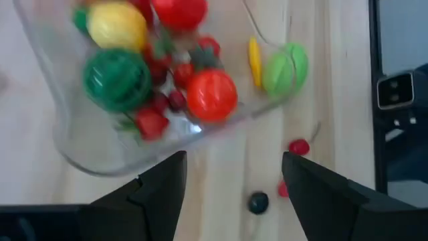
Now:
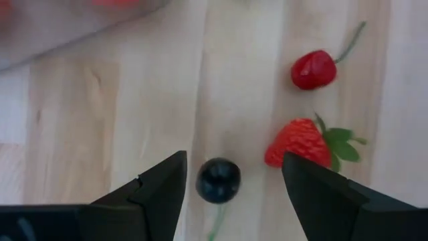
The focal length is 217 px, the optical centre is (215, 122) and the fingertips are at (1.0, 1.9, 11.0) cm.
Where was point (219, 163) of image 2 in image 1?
[258, 193]
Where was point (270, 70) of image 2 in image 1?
[277, 148]
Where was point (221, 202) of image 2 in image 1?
[259, 214]
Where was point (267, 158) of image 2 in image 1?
[280, 192]
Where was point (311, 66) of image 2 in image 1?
[297, 146]
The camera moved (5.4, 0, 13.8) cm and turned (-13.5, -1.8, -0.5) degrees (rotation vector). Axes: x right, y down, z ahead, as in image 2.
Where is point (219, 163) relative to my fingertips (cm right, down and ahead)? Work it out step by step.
Match in image 1: (258, 193)
Lens distortion: small
With the camera's turn undone = (258, 193) rotated by (13.5, 1.8, 0.5) degrees = (263, 140)
Parallax in x = 263 − 219 = 44 px
Pixels from centre = 263 − 215 = 48 px
Depth = (focal length × move right − pixels from centre × move ahead) ÷ parallax = (217 × 5.4 − 48 × 13.8) ÷ 44 = (1171.8 − 662.4) ÷ 44 = 509.4 ÷ 44 = 11.6 cm
Right of the camera = (x − centre x) × depth ÷ focal length = (219 − 215) × 11.6 ÷ 217 = 0.2 cm
Down from the camera = (y − centre y) × depth ÷ focal length = (163 − 122) × 11.6 ÷ 217 = 2.2 cm
From the fingertips = (right, down, depth) − fingertips = (0.2, 2.2, 11.6) − (1.0, 1.9, 11.0) = (-0.8, 0.3, 0.6) cm
Between the fingers? yes
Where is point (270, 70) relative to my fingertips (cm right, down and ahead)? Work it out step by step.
Match in image 1: (277, 148)
Lens distortion: small
With the camera's turn undone = (277, 148) rotated by (13.5, 1.8, 0.5) degrees = (284, 97)
Parallax in y = 97 − 70 = 27 px
Pixels from centre = 97 − 122 = -25 px
Depth = (focal length × move down − pixels from centre × move ahead) ÷ parallax = (217 × 0 − (-25) × 13.8) ÷ 27 = (0 − (-345)) ÷ 27 = 345 ÷ 27 = 12.8 cm
Right of the camera = (x − centre x) × depth ÷ focal length = (270 − 215) × 12.8 ÷ 217 = 3.2 cm
Down from the camera = (y − centre y) × depth ÷ focal length = (70 − 122) × 12.8 ÷ 217 = -3.1 cm
From the fingertips = (right, down, depth) − fingertips = (3.2, -3.1, 12.8) − (1.0, 1.9, 11.0) = (2.2, -5.0, 1.8) cm
Between the fingers? no
